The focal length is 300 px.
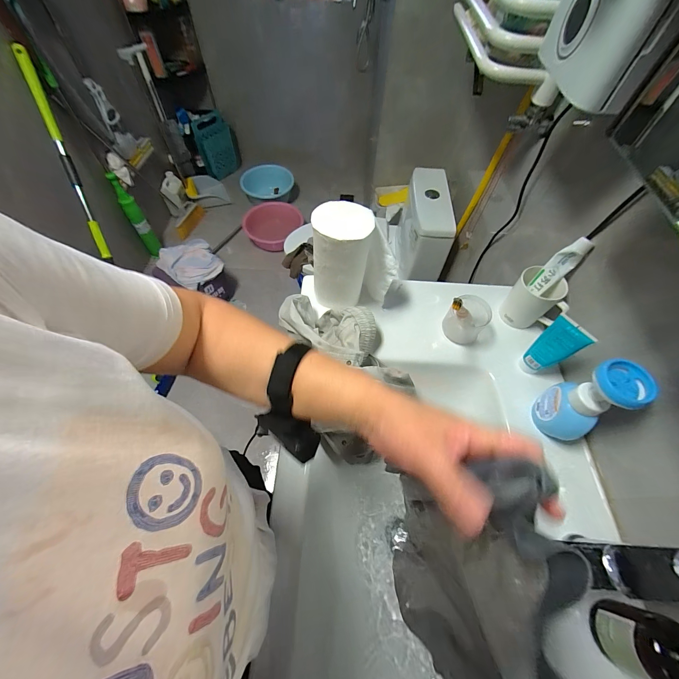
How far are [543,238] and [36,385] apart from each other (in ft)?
3.67

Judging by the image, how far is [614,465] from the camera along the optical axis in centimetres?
46.7

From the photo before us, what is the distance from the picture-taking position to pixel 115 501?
0.502ft

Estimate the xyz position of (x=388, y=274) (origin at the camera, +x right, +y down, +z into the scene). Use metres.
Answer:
(0.092, -0.121, 0.558)

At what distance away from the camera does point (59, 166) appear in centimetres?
113.6

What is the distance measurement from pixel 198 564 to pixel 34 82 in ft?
5.65

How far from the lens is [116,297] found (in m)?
0.21

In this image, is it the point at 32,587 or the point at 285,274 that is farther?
the point at 285,274

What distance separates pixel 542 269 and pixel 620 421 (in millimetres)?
283

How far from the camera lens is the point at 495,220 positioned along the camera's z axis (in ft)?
3.67

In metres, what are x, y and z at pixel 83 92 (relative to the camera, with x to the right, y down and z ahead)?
(-1.046, -1.008, 1.218)

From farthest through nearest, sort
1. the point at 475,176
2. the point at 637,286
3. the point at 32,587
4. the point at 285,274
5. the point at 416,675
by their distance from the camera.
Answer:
the point at 285,274 → the point at 475,176 → the point at 637,286 → the point at 416,675 → the point at 32,587

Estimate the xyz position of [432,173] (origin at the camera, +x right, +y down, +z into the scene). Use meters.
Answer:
(0.351, -0.623, 1.120)

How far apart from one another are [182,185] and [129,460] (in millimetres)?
2202

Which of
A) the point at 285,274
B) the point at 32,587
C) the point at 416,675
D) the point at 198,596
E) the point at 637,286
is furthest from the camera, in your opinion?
the point at 285,274

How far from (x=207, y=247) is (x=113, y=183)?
513 millimetres

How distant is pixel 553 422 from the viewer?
481 millimetres

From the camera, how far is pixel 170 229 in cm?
186.3

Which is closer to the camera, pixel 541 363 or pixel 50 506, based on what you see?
pixel 50 506

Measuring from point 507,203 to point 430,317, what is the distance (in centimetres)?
74.6

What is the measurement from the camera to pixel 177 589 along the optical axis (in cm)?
16.5

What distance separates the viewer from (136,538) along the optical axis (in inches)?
6.18
